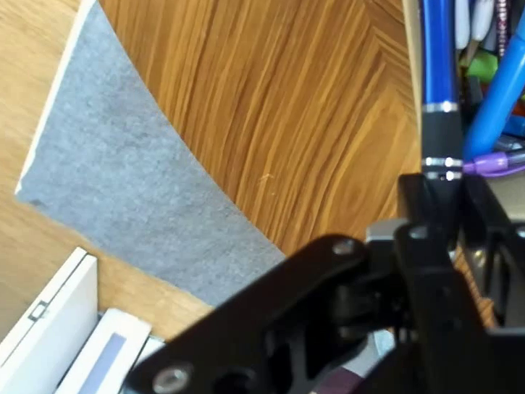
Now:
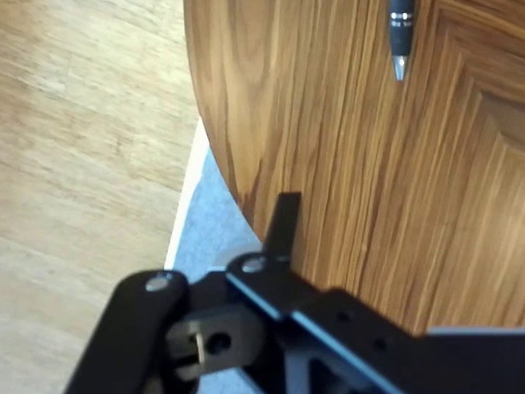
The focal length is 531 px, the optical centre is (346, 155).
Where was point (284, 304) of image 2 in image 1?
on the gripper
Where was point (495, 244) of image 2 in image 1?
[325, 55]
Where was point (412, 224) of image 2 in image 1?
[251, 17]
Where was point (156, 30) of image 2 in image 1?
out of view
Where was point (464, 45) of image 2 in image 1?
out of view
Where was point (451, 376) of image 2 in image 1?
on the gripper
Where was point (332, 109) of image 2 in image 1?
out of view
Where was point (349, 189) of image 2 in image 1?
out of view
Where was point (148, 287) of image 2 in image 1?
on the gripper
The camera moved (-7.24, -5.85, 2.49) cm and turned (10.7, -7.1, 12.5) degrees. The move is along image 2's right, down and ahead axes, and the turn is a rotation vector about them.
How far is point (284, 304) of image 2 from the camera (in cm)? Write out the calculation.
Same point in image 1: it moves with the camera, so can't triangulate
Depth ≈ 9.8 cm
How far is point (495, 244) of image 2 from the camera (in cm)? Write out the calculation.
Same point in image 1: (325, 55)
Lens distortion: small
Without the rotation = (325, 55) rotated by (-10.7, 7.1, -12.5) degrees = (380, 154)
Shift in x = 380 − 495 = -115 px
Pixels from centre = 380 − 346 = 34 px
Depth = (focal length × move right − pixels from centre × move ahead) / shift = (531 × (-7.24) − 34 × 2.49) / (-115) = (-3844.44 − 84.66) / (-115) = -3929.1 / (-115) = 34.2 cm
